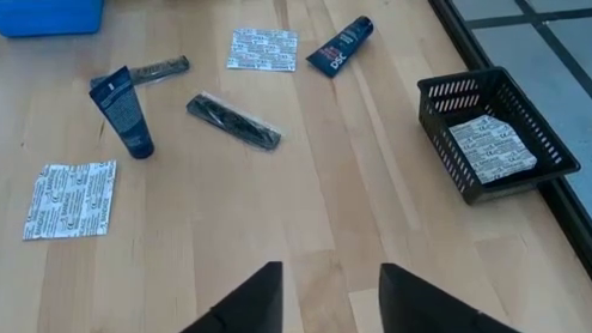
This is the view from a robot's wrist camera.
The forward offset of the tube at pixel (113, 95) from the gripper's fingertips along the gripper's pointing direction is 28.6 centimeters.
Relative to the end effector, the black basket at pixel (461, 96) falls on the right.
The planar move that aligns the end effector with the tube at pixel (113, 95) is 18.6 centimeters left and 3.2 centimeters up.
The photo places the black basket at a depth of 46.4 centimeters.
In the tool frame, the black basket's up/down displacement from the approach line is 2.4 centimeters up.
